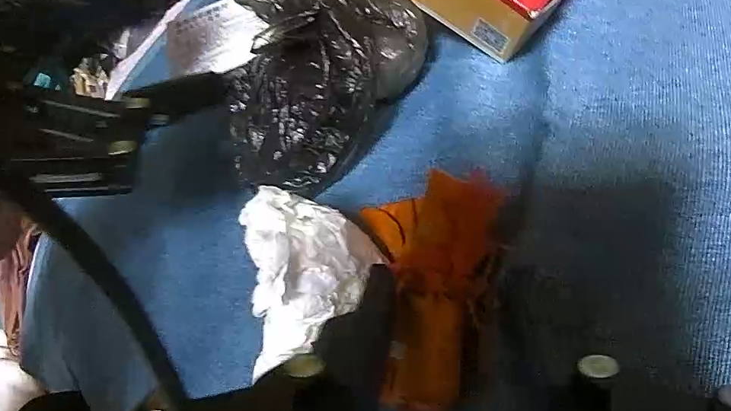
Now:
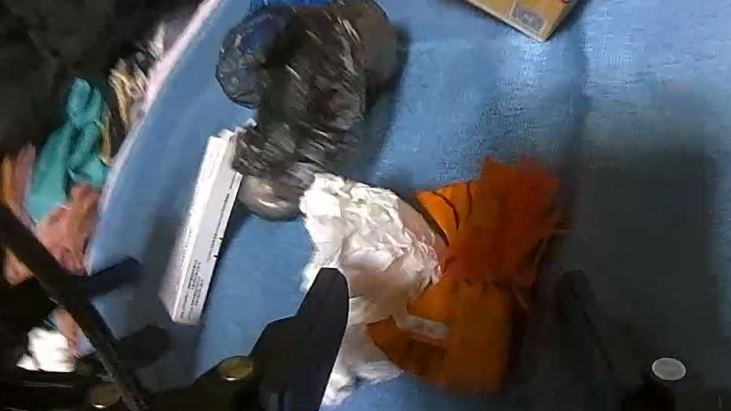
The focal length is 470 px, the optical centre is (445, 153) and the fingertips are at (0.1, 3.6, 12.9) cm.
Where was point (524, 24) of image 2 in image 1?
[486, 43]
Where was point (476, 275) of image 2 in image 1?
[426, 286]
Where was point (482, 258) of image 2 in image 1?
[431, 270]
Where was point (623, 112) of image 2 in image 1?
[583, 137]
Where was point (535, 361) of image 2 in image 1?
[488, 375]
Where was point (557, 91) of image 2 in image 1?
[516, 113]
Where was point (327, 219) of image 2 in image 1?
[271, 235]
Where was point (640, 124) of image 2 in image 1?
[600, 150]
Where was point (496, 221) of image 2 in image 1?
[444, 232]
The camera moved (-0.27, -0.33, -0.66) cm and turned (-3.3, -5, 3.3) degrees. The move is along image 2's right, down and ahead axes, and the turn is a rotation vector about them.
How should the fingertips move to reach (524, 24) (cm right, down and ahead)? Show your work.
In image 1: (486, 43)
Lens distortion: too large to triangulate
Depth by eye ≈ 18.8 cm
Right of the camera ≈ 3.3 cm
Down from the camera ≈ -5.3 cm
Offset = (right, down, depth) - fingertips = (3.3, -5.3, 18.8) - (0.1, 3.6, 12.9) = (3.2, -8.9, 5.9) cm
If I closed now, would that point be between the fingertips? no
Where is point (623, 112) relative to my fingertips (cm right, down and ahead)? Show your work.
In image 1: (583, 137)
Lens distortion: too large to triangulate
Depth by eye ≈ 15.2 cm
Right of the camera ≈ 6.1 cm
Down from the camera ≈ -1.4 cm
Offset = (right, down, depth) - fingertips = (6.1, -1.4, 15.2) - (0.1, 3.6, 12.9) = (6.0, -5.0, 2.3) cm
If I closed now, would that point be between the fingertips? no
